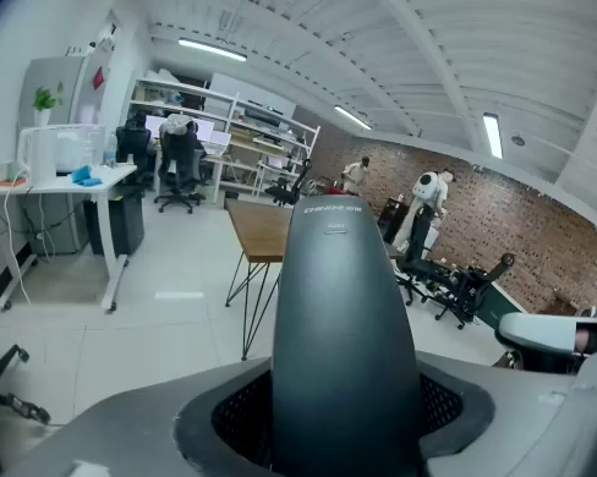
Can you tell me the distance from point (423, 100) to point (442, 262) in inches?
113.59

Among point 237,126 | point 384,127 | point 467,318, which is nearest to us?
point 467,318

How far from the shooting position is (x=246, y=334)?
0.999 metres

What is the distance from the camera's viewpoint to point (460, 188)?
8.466 ft

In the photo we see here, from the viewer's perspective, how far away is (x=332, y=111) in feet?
13.465

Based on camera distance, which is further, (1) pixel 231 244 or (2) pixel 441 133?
(2) pixel 441 133

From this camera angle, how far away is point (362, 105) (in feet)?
11.494

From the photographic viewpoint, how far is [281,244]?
25.63 inches

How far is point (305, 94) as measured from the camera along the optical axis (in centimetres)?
366.4

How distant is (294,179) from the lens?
3.819 m

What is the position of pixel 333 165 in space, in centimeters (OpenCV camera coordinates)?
(102.9, -227.1, 546.9)

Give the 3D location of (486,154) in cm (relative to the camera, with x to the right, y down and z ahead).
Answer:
(323.3, -160.8, 213.6)

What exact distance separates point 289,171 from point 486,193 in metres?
3.835

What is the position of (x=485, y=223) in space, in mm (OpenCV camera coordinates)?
(3130, -335, 2194)

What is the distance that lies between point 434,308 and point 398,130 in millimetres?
4044

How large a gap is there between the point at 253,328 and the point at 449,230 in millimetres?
3563

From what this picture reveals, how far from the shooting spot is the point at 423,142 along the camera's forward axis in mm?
3140

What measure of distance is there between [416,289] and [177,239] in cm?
259.7

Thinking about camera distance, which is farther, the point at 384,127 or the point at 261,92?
the point at 261,92

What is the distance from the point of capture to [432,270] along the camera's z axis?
1.614 meters

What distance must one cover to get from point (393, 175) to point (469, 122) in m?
2.022

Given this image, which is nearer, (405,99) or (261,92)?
(405,99)

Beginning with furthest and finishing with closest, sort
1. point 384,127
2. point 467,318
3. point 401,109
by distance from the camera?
point 384,127, point 401,109, point 467,318
